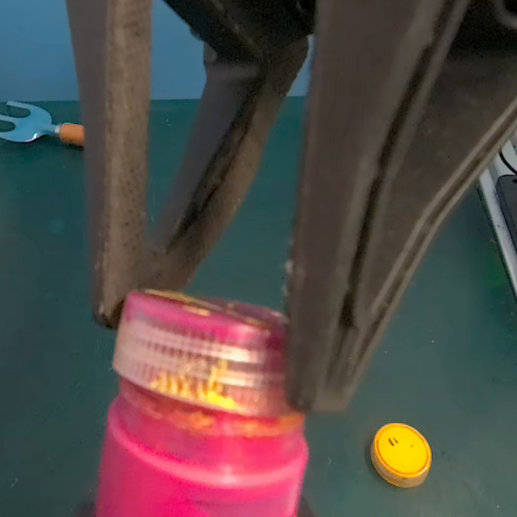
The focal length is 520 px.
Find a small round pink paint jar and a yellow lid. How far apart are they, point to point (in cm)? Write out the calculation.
Small round pink paint jar: pixel (206, 448), depth ≈ 7.3 cm
Yellow lid: pixel (399, 448), depth ≈ 31.7 cm
Difference in the image plane ≈ 16.3 cm
Depth difference = 31.7 - 7.3 = 24.4 cm
Straight-line distance = √(difference in the image plane² + depth difference²) = √(16.3² + 24.4²) = 29.3 cm
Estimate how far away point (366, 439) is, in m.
0.334
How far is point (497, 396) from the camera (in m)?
0.346
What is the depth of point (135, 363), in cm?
7.8
